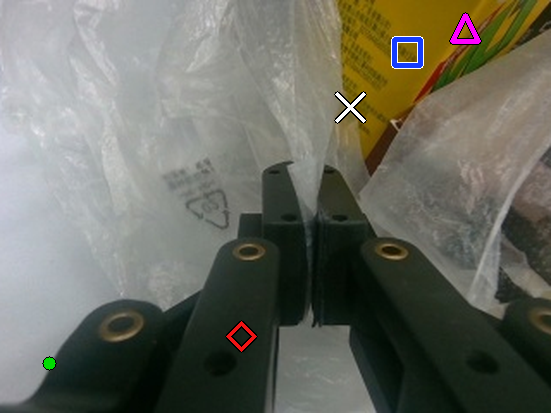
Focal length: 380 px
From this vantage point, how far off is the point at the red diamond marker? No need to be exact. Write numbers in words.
fifty-four millimetres
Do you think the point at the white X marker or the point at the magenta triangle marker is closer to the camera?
the point at the magenta triangle marker
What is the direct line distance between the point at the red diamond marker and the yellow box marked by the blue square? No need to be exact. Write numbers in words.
eighty-three millimetres
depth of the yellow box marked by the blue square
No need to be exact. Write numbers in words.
ninety-eight millimetres
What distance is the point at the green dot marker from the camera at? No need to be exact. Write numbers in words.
one hundred seven millimetres
